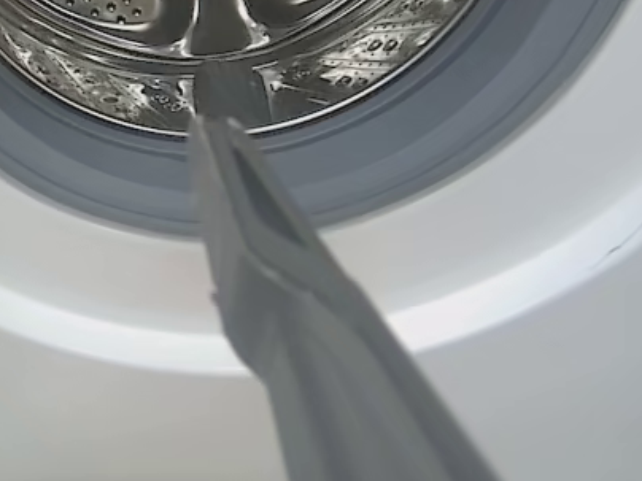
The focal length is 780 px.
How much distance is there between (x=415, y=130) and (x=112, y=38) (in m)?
0.436

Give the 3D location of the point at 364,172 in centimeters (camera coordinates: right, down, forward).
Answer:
(2.0, -3.4, 41.7)

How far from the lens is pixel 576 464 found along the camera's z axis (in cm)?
55.2

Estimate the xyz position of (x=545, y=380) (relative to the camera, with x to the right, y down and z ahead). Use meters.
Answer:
(0.112, 0.071, 0.499)

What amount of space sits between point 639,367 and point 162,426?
25.8 centimetres

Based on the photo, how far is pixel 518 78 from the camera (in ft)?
1.301

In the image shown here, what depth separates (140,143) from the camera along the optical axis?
1.525 ft

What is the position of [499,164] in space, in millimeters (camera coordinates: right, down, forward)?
(82, -38, 428)

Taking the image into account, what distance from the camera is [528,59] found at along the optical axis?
1.285 ft

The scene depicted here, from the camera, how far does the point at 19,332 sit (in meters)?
0.432

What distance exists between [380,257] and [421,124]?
7.7cm

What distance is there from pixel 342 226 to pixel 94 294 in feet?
0.462

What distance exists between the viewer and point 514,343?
1.565ft

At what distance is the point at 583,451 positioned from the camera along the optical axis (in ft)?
1.788

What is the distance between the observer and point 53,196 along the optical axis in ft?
1.307

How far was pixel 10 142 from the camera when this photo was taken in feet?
1.236
